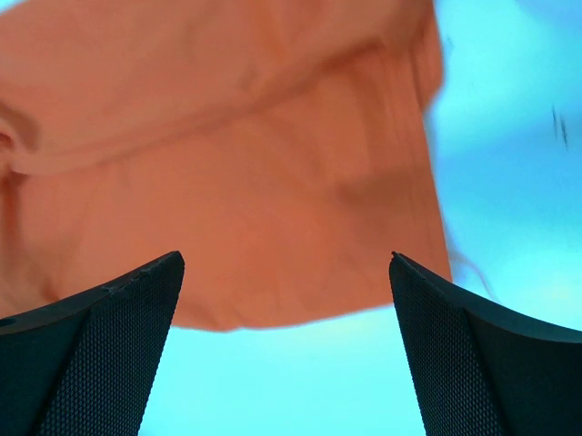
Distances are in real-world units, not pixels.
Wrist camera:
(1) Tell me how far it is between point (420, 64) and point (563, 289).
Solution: 159 millimetres
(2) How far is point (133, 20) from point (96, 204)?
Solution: 165 millimetres
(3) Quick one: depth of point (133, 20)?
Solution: 270 millimetres
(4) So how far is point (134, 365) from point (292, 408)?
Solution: 241 millimetres
